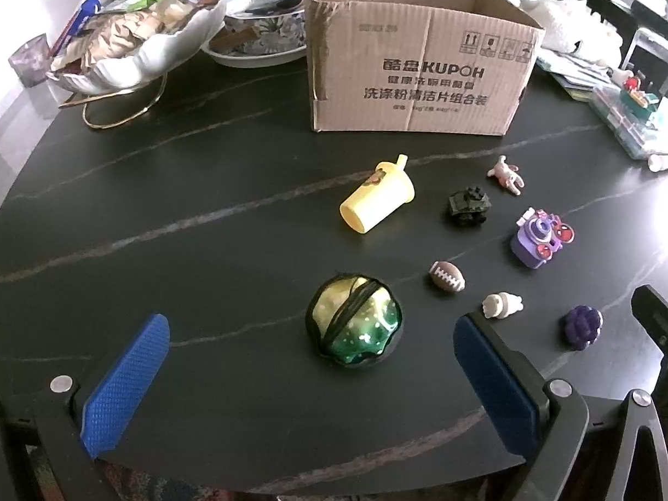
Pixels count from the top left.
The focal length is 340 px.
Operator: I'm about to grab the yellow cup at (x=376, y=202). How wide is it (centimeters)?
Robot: 3 centimeters
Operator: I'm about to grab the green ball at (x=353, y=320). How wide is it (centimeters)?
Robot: 6 centimeters
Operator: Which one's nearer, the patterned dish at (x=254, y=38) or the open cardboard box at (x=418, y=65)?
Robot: the open cardboard box
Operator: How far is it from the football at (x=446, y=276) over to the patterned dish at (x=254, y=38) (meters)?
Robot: 0.40 meters
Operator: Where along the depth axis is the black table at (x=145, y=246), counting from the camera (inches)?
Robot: 11 inches
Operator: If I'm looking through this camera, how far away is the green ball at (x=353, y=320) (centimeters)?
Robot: 19 centimeters
